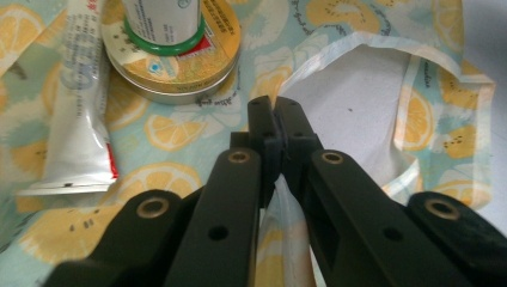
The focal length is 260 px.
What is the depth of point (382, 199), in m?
0.06
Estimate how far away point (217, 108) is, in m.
0.15
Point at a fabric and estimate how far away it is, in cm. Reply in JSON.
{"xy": [170, 140], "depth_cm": 13.5}
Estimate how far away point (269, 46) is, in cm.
16.8
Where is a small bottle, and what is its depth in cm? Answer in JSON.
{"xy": [164, 22], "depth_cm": 11.2}
